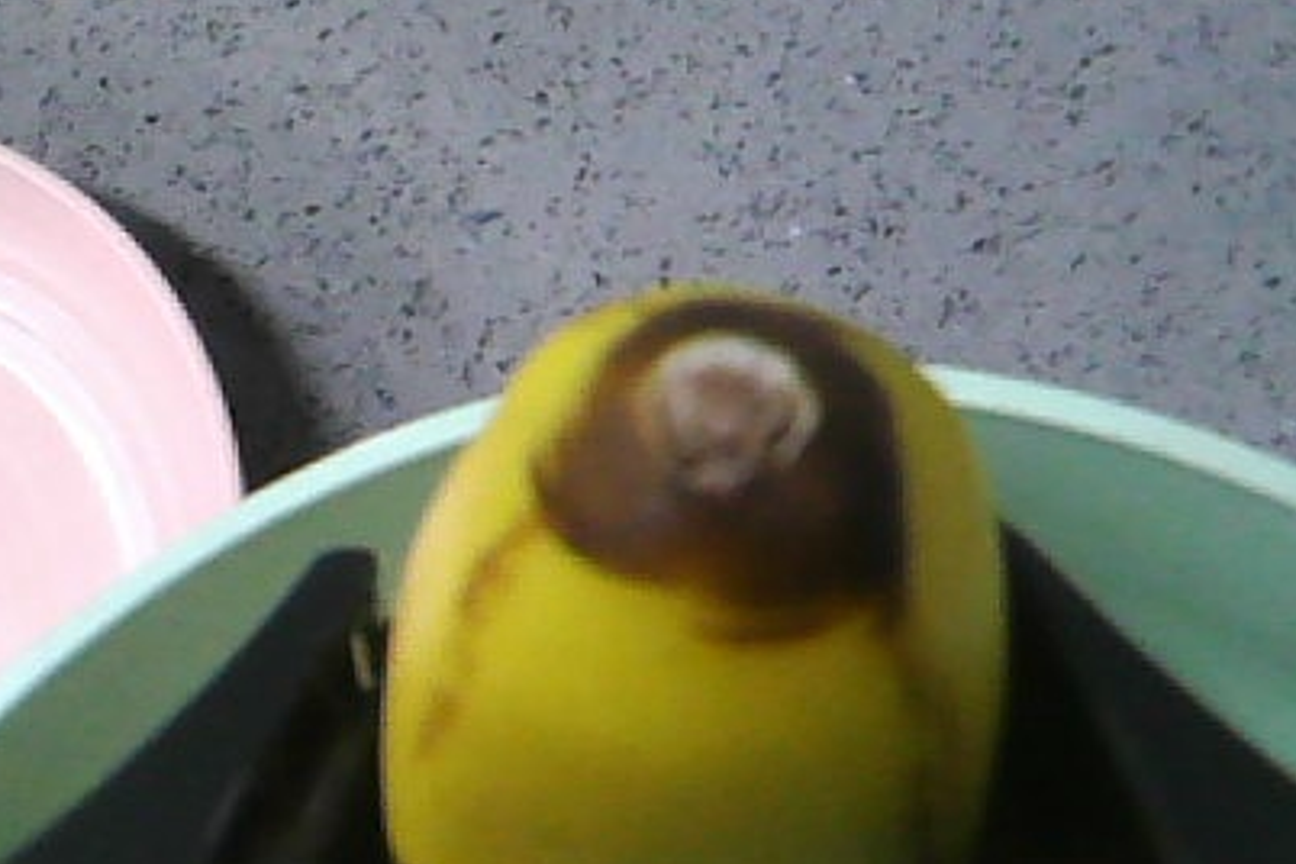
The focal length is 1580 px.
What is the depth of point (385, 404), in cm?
26.2
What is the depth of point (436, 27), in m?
0.297
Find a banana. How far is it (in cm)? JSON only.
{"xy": [697, 659], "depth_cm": 7.7}
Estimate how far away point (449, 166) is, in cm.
28.2
